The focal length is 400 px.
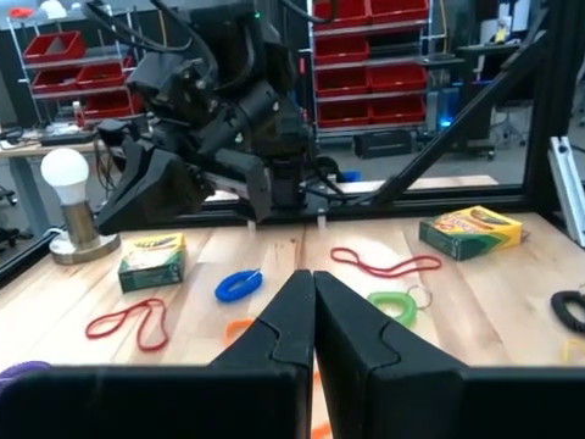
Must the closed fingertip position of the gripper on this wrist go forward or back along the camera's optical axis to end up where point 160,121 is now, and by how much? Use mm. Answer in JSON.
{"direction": "forward", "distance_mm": 211}

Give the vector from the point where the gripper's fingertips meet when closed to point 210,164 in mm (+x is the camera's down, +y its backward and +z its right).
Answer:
(-64, -204, -72)

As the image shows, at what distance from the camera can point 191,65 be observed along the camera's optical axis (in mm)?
285

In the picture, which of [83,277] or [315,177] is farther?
[315,177]

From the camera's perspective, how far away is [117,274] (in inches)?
20.01

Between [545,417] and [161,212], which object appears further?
[161,212]

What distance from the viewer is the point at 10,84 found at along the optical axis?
4491 mm

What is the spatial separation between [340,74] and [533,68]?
11.709 feet

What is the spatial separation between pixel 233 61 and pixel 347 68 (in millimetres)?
3780

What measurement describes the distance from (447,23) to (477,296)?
13.071 ft

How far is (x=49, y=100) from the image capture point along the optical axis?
4.438 metres

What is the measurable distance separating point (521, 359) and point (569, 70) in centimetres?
38.1

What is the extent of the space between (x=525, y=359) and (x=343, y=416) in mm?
311

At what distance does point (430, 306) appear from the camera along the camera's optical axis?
15.40 inches

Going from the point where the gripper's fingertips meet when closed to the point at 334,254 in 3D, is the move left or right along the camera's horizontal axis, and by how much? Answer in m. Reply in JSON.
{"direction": "right", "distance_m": 0.048}

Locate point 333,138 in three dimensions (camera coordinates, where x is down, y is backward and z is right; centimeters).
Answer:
(-77.8, -382.0, 38.9)

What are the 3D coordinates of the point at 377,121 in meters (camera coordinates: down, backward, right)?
(-0.919, -3.737, 0.791)

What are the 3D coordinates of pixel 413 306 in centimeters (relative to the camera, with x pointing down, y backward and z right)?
(8.4, -38.5, 11.7)

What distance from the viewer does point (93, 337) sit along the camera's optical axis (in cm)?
38.9

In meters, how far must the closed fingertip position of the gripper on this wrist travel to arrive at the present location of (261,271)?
0.381

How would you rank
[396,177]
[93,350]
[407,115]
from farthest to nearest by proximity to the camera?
[407,115] > [396,177] > [93,350]

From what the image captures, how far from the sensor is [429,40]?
12.006 ft

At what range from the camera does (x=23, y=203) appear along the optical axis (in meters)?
2.437

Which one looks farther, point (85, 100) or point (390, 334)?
point (85, 100)

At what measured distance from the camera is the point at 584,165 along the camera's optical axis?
319.0 cm

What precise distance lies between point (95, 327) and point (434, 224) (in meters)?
0.411

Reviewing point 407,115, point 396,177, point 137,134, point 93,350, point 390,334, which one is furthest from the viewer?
point 407,115
